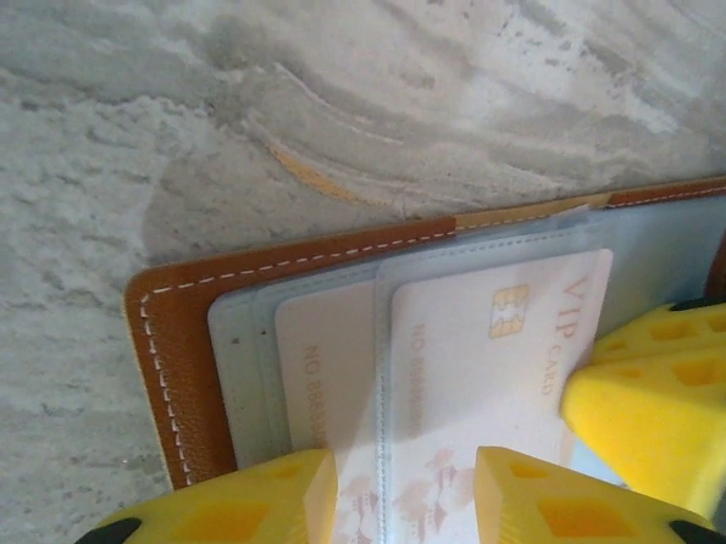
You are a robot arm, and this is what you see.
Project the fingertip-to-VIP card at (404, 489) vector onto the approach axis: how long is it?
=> 0.9 cm.
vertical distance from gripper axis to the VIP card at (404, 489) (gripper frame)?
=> 1.5 cm down.
